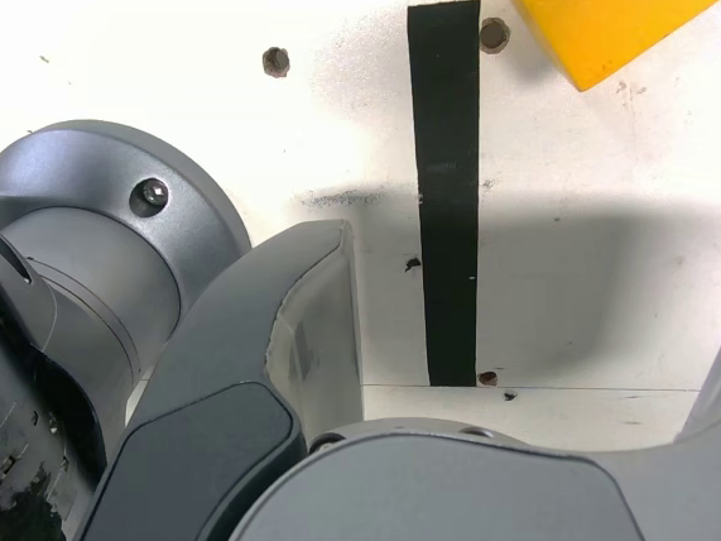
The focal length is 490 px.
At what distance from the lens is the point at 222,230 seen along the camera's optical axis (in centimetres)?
17.5

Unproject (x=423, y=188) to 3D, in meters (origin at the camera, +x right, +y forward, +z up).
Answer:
(0.021, 0.169, 0.028)

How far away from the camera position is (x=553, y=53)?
10.5 centimetres

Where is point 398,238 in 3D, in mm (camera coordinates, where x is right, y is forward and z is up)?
(14, 180, 12)

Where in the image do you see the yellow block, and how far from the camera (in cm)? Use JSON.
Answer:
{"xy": [628, 9], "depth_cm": 9.8}

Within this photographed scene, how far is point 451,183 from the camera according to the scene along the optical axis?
0.546 ft

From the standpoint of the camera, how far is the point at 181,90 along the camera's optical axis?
0.158 meters

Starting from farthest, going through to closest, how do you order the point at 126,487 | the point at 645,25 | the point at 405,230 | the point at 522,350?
the point at 522,350, the point at 405,230, the point at 645,25, the point at 126,487

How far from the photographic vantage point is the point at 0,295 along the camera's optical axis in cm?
10.5

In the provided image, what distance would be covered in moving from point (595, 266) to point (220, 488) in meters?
0.156

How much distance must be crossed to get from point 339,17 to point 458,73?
0.127 ft

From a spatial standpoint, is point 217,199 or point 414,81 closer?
point 414,81

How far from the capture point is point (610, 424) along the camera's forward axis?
221mm

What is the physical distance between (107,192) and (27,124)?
0.150 ft

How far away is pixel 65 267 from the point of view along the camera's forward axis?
5.50 inches

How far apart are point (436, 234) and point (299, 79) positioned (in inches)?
2.76

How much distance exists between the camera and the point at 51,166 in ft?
0.524

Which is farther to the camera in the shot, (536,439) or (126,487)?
(536,439)
